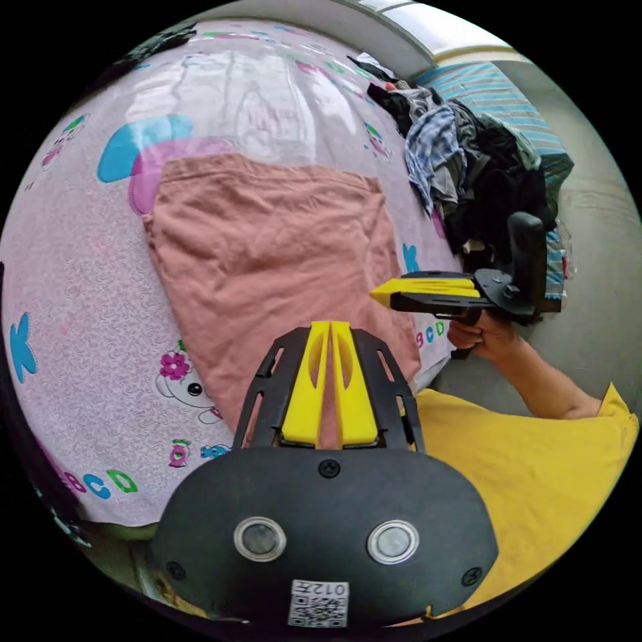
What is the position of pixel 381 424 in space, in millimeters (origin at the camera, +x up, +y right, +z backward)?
(-38, 22, -64)

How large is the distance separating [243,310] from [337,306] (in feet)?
0.400

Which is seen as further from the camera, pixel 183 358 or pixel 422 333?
pixel 422 333

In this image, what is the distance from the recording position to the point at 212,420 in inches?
7.09

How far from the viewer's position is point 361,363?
9.1 cm

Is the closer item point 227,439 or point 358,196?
point 227,439

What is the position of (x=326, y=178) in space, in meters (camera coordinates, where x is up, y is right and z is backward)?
(0.227, 0.006, -0.237)

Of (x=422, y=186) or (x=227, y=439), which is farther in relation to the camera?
(x=422, y=186)

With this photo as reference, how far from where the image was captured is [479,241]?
1.868ft

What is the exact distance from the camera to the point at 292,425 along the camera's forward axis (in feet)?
0.211

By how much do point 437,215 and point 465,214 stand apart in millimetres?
131

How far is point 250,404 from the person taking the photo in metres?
0.071

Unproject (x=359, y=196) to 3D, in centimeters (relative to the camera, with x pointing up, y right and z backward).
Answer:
(22.9, 6.5, -28.2)

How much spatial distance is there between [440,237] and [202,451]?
767 mm

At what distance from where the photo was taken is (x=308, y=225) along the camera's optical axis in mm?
223

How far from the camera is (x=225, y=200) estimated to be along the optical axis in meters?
0.165

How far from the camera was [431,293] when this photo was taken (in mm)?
152

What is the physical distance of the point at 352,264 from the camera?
0.862 feet

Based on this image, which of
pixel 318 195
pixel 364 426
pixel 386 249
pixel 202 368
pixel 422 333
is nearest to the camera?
pixel 364 426

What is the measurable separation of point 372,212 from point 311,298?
0.212 meters

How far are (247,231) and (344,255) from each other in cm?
13.5

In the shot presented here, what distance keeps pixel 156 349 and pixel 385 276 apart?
349 millimetres

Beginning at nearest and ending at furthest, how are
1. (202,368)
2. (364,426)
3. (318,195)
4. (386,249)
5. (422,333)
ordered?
(364,426)
(202,368)
(318,195)
(386,249)
(422,333)
